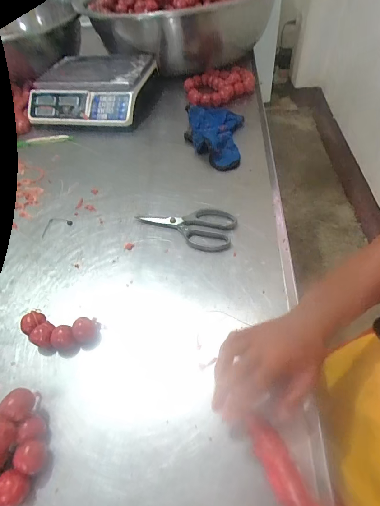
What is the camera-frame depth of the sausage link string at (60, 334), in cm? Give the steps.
Opposite edges: (20, 326), (98, 336)
Actual size parallel to the image plane ≈ 12.3 cm
Size in the image = √((98 - 20)² + (336 - 326)²) = 79 px
Focal length ≈ 300 px
Distance = focal length × actual size / size in the image = 300 × 12.3 / 79 = 46.7 cm
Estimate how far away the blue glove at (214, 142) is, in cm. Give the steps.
Opposite edges: (219, 107), (219, 171)
Actual size parallel to the image plane ≈ 16.5 cm
Size in the image = 171 - 107 = 64 px
Distance = focal length × actual size / size in the image = 300 × 16.5 / 64 = 77.3 cm
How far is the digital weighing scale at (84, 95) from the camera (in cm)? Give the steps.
Opposite edges: (30, 90), (141, 90)
Actual size parallel to the image plane ≈ 34.3 cm
Size in the image = 141 - 30 = 111 px
Distance = focal length × actual size / size in the image = 300 × 34.3 / 111 = 92.7 cm
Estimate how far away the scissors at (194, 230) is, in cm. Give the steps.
Opposite edges: (136, 218), (228, 234)
Actual size parallel to the image plane ≈ 18.7 cm
Size in the image = √((228 - 136)² + (234 - 218)²) = 93 px
Distance = focal length × actual size / size in the image = 300 × 18.7 / 93 = 60.3 cm
